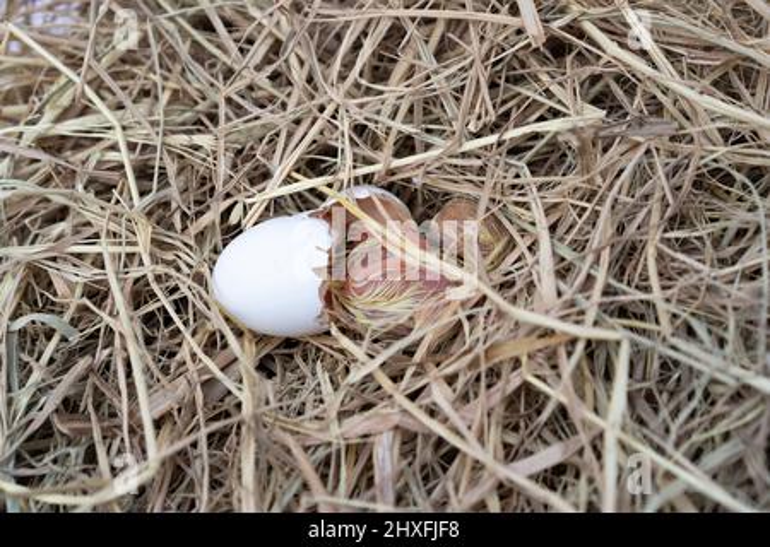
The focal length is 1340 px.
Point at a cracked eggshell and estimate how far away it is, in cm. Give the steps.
Position in the image: (290, 265)
Opposite edges: (230, 315), (385, 190)
Span in the image = √((385 − 230)² + (315 − 190)²) = 199 px
Physical span ≈ 6.7 cm
Distance = focal length × physical span ÷ span in the image = 1340 × 6.7 ÷ 199 = 45.1 cm
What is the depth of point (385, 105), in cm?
48.7
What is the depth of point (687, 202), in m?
0.453
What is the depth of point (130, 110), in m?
0.505
